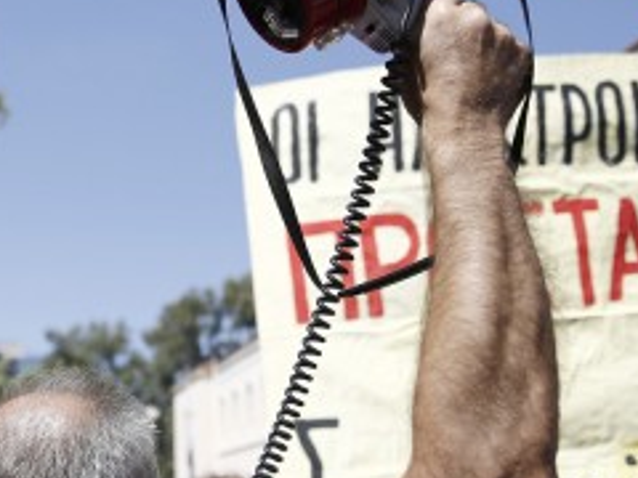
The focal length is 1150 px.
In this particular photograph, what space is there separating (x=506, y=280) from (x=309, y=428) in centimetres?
308

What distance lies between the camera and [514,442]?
1.11m

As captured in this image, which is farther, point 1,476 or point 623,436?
point 623,436

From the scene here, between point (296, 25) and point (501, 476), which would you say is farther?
point (296, 25)

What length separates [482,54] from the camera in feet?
4.17

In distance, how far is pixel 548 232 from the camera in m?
4.54

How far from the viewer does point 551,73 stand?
15.5 ft

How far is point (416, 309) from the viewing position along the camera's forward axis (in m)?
4.41

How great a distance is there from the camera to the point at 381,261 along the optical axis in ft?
14.5

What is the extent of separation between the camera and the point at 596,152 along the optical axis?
186 inches

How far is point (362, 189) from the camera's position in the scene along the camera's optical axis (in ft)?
4.88

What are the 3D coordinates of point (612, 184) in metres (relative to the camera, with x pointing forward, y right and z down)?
(4.73, 1.14, -0.22)

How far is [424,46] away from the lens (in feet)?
4.22

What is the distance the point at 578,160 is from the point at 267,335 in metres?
1.49

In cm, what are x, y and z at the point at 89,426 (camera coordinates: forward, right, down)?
(140, -28, 23)

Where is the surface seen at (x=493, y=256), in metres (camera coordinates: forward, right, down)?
(1.17, 0.17, 0.02)

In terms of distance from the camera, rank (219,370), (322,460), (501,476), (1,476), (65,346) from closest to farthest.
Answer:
(501,476) < (1,476) < (322,460) < (219,370) < (65,346)

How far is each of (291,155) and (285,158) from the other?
0.07ft

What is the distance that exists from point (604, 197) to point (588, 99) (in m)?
0.39

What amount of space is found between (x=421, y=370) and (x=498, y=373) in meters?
0.08

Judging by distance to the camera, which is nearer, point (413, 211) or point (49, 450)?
point (49, 450)

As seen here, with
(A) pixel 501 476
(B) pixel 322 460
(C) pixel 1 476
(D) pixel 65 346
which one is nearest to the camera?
(A) pixel 501 476

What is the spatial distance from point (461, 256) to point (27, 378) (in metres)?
0.64
